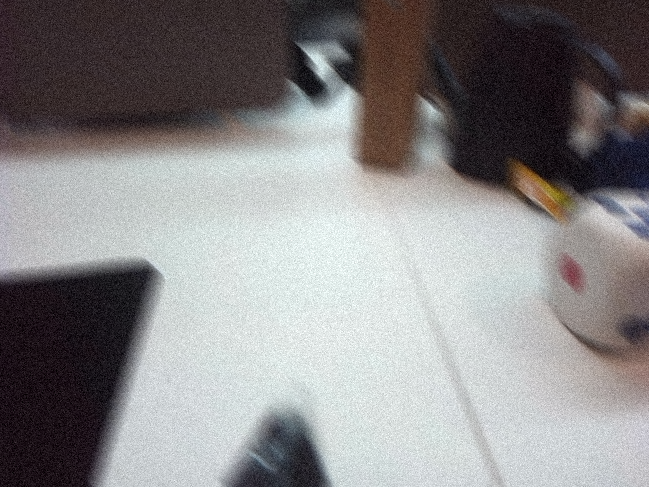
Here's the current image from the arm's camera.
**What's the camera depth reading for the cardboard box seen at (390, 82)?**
52.9 cm

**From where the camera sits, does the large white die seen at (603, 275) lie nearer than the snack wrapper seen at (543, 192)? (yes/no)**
yes

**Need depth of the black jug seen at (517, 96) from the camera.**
49.4 cm

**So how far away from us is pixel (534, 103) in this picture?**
49.1 cm

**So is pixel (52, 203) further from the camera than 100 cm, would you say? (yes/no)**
no

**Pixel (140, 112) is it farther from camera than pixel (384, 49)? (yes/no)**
yes

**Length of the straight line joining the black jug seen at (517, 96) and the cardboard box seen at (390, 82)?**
13.8 cm

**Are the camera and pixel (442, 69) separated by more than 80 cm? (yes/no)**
no

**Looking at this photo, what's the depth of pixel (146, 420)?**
26.6 cm

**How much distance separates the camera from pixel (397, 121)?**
54.8 cm

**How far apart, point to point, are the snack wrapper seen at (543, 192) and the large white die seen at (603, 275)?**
21.6 cm

